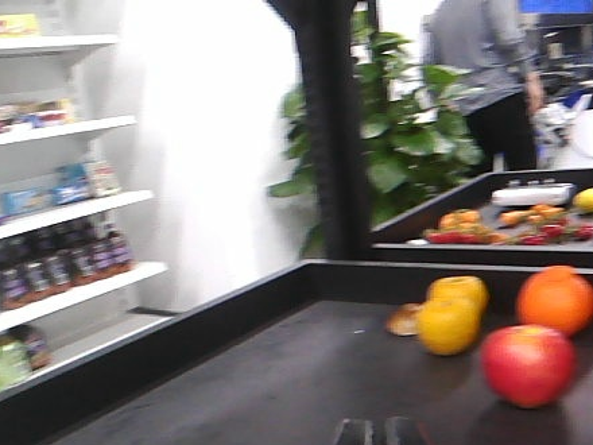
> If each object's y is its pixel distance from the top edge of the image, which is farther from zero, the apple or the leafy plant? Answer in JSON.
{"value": "the apple"}
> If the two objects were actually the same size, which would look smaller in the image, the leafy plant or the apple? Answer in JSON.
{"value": "the leafy plant"}
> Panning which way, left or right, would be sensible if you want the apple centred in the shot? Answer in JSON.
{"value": "right"}
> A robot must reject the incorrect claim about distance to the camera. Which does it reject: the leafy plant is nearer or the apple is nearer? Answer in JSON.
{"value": "the leafy plant is nearer"}
